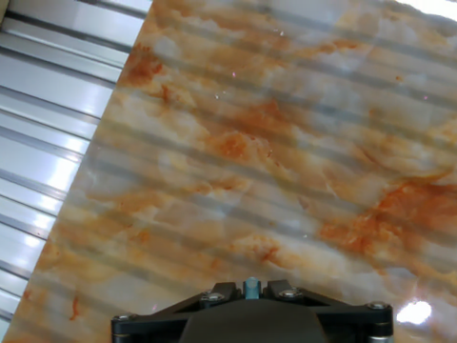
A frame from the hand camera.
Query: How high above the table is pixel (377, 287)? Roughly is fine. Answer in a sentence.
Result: Measured up from the table, pixel (377, 287) is at 0 millimetres.
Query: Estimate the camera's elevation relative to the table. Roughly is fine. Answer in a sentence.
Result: The camera is 395 millimetres above the table.
